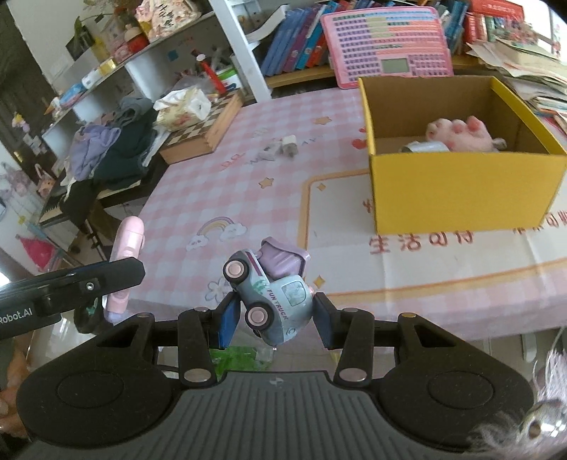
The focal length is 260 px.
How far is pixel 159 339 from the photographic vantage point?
0.085 meters

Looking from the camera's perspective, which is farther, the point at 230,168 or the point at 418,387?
the point at 230,168

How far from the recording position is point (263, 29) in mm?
537

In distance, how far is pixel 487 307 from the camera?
0.657ft

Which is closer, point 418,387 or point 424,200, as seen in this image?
point 418,387

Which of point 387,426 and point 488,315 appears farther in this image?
point 488,315

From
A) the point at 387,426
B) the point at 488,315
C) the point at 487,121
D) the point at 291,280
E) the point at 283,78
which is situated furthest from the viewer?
the point at 283,78

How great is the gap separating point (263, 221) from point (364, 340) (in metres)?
0.314

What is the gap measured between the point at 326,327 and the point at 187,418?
0.075m

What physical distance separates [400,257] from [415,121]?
24.8cm

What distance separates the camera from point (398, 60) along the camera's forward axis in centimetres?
49.7

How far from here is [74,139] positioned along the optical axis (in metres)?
0.624

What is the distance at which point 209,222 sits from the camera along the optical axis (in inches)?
16.55

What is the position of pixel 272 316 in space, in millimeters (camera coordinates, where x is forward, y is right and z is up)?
(125, -1, -39)

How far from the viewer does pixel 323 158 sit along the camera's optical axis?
16.78 inches

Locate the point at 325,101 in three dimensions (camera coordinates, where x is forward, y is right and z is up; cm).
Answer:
(56.4, 12.1, 32.1)

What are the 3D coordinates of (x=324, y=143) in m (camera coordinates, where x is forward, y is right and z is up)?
(0.453, 0.090, 0.167)

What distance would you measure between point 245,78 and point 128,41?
1.401 feet

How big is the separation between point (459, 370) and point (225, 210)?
0.406m

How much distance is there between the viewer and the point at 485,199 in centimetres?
21.1

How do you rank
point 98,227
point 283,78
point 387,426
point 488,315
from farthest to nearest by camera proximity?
point 98,227 > point 283,78 > point 488,315 > point 387,426

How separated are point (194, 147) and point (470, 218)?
554mm

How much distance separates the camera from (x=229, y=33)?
1.707ft
